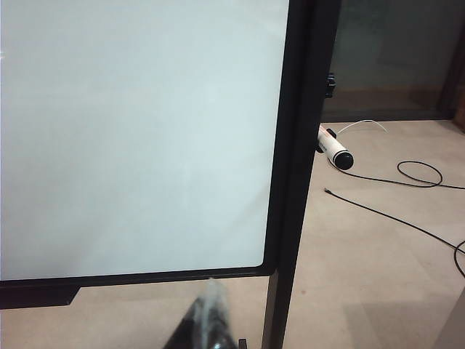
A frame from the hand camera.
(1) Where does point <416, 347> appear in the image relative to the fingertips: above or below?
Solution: below
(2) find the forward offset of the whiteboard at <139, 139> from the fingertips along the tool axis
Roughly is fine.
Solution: 206 mm
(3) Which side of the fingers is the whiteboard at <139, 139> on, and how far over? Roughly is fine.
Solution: 83 mm to the left
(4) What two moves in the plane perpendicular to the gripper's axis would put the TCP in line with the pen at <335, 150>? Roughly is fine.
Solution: 87 mm to the right and 46 mm down
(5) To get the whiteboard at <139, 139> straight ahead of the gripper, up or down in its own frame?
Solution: down
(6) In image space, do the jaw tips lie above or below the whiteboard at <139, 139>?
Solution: below
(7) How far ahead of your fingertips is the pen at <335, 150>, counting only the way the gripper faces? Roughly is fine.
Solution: 184 mm
